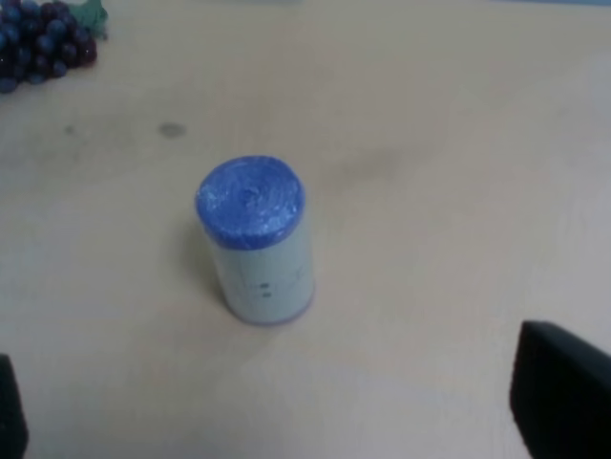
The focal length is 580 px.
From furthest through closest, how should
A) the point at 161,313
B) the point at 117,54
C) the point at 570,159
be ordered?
the point at 117,54 > the point at 570,159 > the point at 161,313

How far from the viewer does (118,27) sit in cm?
61.3

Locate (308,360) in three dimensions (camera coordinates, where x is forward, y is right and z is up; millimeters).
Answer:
(399, -2, -81)

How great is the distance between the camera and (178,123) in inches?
20.91

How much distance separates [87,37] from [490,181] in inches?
15.63

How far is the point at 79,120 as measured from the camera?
537 millimetres

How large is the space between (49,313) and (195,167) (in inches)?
6.45

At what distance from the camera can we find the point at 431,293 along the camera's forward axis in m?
0.426

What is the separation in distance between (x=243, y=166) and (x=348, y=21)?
0.326 metres

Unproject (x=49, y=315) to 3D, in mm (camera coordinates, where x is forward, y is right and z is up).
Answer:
(426, -189, -53)

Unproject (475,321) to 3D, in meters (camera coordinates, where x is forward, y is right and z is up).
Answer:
(0.412, 0.115, -0.056)

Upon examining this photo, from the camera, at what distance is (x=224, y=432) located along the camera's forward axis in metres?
0.374

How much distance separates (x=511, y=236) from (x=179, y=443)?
0.924 feet

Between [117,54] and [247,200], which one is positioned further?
[117,54]

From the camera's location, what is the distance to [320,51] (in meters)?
0.582

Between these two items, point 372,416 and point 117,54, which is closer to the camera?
point 372,416

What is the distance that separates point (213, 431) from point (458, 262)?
0.213m

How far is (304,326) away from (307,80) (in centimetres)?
25.7

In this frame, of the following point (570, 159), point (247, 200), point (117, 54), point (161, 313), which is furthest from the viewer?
point (117, 54)

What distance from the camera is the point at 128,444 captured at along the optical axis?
37.2cm

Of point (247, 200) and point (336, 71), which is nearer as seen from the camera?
point (247, 200)

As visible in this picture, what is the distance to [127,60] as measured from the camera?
583mm

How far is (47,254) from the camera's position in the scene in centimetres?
45.5
